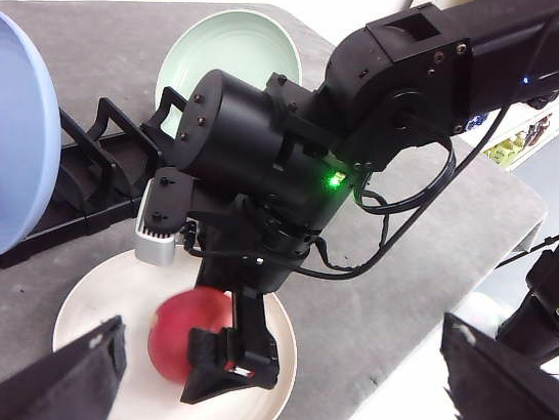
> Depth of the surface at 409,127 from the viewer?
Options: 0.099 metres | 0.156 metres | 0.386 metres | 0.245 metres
0.245 metres
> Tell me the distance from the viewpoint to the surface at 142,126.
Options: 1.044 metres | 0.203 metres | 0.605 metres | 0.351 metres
0.605 metres
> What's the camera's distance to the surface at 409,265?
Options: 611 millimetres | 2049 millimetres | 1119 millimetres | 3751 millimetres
611 millimetres
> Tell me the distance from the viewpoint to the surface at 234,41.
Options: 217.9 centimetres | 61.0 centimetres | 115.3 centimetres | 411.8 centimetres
61.0 centimetres
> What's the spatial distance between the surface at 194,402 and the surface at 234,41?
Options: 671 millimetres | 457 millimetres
457 millimetres
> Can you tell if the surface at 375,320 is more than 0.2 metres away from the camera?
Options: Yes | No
Yes
